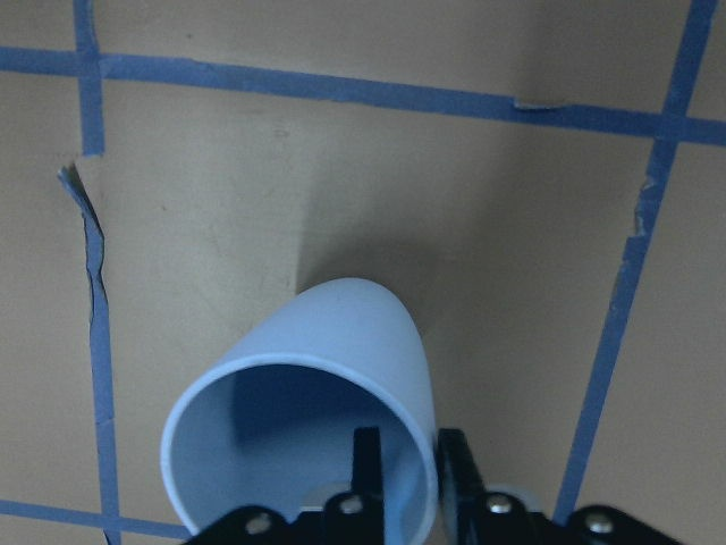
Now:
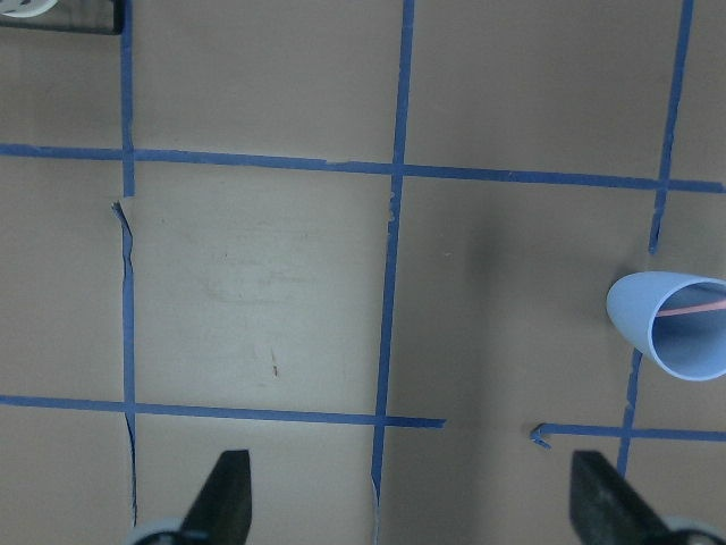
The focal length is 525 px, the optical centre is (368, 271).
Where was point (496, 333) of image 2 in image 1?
out of view
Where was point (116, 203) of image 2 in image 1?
[69, 169]
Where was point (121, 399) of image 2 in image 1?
[98, 508]
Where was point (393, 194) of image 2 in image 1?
[651, 182]
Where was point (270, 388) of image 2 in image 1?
hidden
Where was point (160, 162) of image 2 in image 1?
[155, 86]
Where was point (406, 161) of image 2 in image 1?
[691, 110]
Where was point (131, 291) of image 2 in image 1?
[104, 335]
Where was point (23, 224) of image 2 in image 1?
out of view
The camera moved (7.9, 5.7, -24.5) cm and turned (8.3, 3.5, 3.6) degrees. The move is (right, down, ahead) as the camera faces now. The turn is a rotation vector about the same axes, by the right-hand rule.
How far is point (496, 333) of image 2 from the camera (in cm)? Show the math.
Same point in image 1: out of view, so can't triangulate
Depth ≈ 49.4 cm
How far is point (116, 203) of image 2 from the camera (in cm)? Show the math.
Same point in image 1: (69, 169)
Lens distortion: small
Corrected for the turn = (69, 169) rotated by (-8.3, -3.5, -3.6) degrees = (26, 264)
Parallax in x = 26 - 116 = -90 px
Pixels from centre = 26 - 368 = -342 px
Depth = (focal length * move right - pixels from centre * move ahead) / parallax = (525 * 7.9 - (-342) * (-24.5)) / (-90) = (4147.5 - 8379) / (-90) = -4231.5 / (-90) = 47.0 cm
